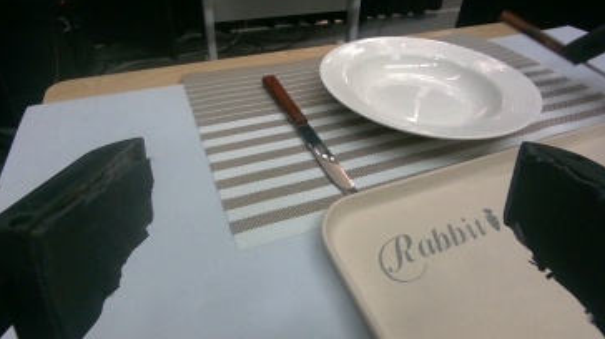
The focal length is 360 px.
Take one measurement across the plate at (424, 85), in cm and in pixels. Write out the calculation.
Physical size ≈ 20.5 cm
Edge pixels: (321, 66), (539, 110)
Apparent size = √((539 - 321)² + (110 - 66)²) = 222 px
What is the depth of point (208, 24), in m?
1.672
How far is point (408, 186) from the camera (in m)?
0.271
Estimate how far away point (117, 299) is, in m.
0.206
